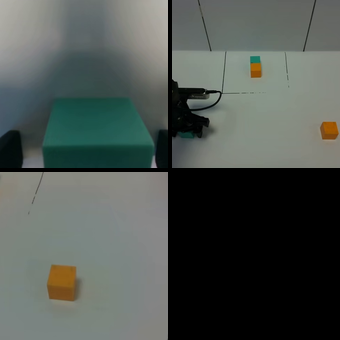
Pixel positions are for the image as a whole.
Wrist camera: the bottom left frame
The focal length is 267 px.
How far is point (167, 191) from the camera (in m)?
0.571
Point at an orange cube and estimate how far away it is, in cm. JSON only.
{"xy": [62, 281], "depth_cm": 39.0}
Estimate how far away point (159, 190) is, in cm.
57.5
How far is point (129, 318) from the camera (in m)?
0.385
